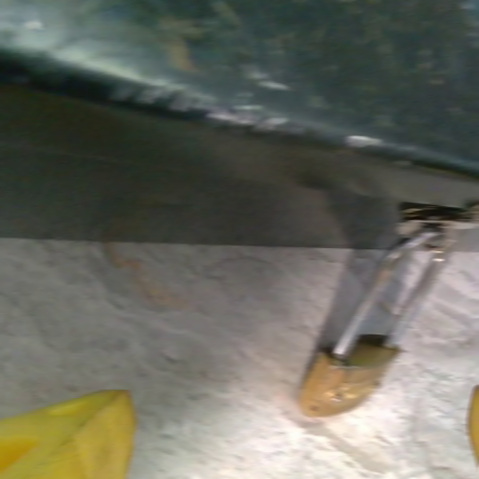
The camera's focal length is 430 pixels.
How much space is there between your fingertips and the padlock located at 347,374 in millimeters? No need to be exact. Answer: Distance is 40 millimetres.
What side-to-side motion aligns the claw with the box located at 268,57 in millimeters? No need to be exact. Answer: Approximately 4 millimetres to the left.
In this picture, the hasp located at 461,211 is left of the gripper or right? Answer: Hmm, right.
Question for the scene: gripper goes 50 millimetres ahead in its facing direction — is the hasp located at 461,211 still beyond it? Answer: Nope
